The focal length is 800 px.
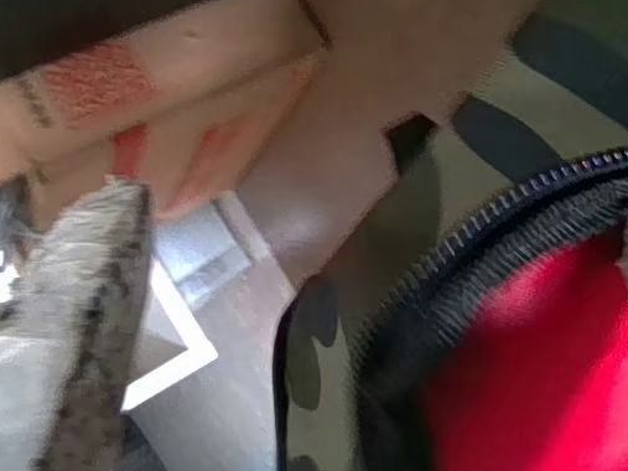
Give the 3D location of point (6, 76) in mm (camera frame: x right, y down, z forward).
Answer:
(-189, -97, 495)

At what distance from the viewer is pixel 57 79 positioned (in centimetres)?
51.1

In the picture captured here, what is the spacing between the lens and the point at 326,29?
0.60 meters

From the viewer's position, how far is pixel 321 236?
2.510ft

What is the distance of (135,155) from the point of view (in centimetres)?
55.6

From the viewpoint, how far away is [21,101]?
0.50 m

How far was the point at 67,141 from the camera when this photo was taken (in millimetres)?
503

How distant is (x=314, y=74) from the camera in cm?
63.4

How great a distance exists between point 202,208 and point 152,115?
39.0cm

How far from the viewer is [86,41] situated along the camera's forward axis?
51.1 cm

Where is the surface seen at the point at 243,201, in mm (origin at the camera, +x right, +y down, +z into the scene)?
(-76, -36, 868)

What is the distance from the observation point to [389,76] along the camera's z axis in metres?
0.57

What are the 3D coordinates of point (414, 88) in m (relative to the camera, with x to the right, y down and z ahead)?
(0.069, -0.100, 0.550)
